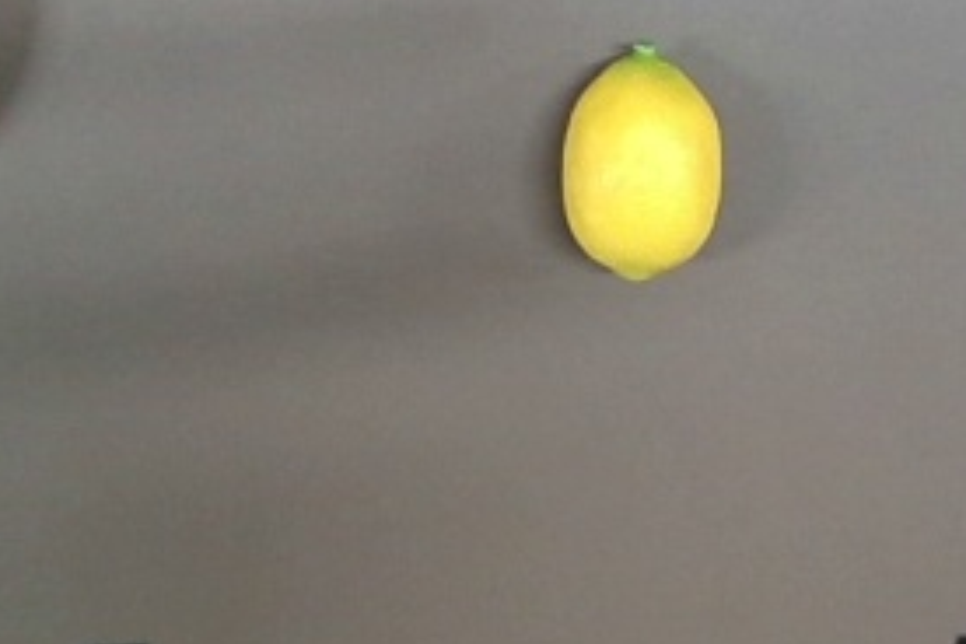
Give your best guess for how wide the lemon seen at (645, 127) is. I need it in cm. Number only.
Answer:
6
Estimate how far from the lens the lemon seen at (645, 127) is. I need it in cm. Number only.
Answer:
50
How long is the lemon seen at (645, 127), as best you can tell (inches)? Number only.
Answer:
4
